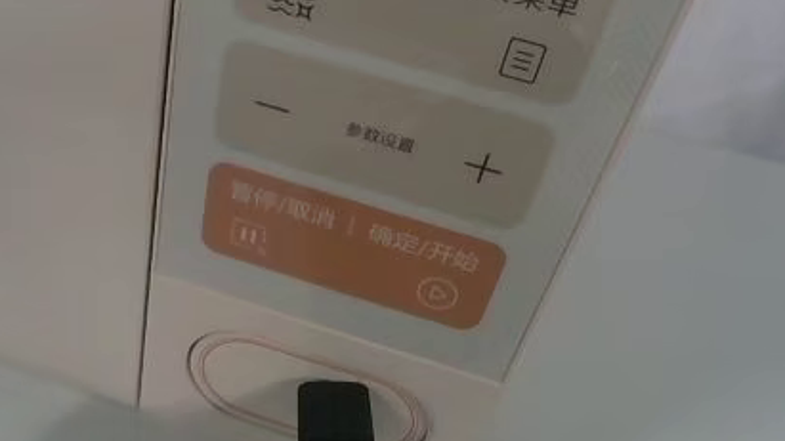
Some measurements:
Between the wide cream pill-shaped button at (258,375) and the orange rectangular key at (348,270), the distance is 4.1 cm.
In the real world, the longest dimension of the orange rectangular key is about 5.9 cm.
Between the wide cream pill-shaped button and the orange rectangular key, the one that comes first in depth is the orange rectangular key.
